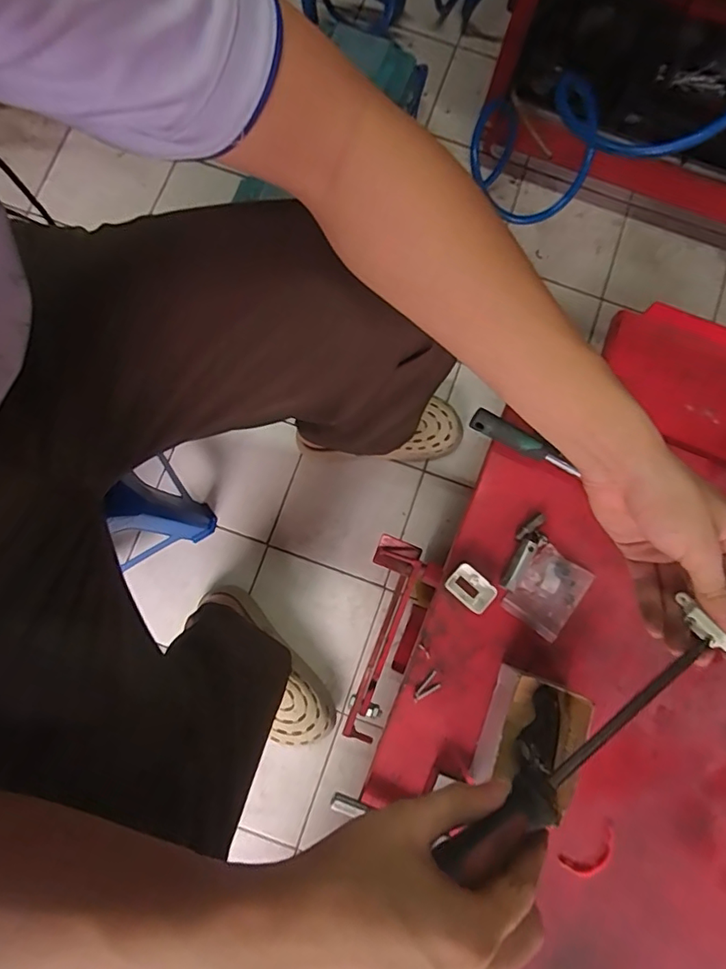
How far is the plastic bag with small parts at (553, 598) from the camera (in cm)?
65.0
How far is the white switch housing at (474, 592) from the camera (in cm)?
64.5
